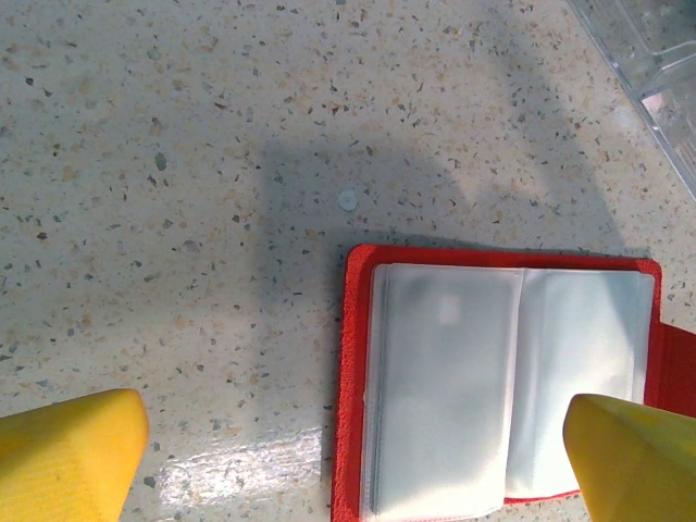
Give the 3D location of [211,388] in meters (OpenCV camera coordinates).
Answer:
(-0.046, 0.044, 0.143)

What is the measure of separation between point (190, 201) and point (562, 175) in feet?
0.50

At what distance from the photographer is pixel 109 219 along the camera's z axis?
132 mm

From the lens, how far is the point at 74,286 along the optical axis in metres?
0.13

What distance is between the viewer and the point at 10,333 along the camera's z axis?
12.6cm

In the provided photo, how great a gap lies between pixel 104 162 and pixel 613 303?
0.675 feet

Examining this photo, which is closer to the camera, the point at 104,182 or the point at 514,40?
the point at 104,182

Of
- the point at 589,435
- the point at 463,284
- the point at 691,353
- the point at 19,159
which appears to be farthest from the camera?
the point at 691,353

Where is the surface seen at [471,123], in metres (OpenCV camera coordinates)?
(0.049, -0.054, 0.167)

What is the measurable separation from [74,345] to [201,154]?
0.236 feet

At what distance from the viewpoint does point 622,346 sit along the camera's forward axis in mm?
187

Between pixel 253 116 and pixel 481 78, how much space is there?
0.300 ft

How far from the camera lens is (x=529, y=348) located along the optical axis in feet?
0.56

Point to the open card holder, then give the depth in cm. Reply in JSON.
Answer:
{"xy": [501, 359], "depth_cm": 16.6}

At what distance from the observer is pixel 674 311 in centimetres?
20.6

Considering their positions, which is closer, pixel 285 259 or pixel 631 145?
pixel 285 259

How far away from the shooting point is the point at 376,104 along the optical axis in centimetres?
15.6

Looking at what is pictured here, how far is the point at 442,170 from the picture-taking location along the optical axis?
16.5 centimetres
